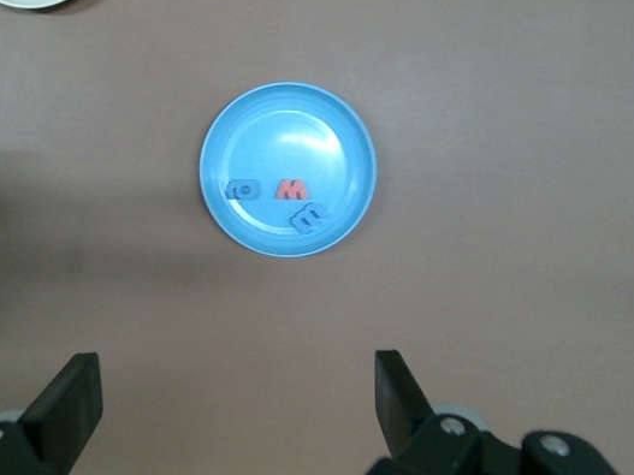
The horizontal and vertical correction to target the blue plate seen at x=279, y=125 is 26 mm right and 88 mm up.
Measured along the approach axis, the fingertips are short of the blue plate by 390 mm.
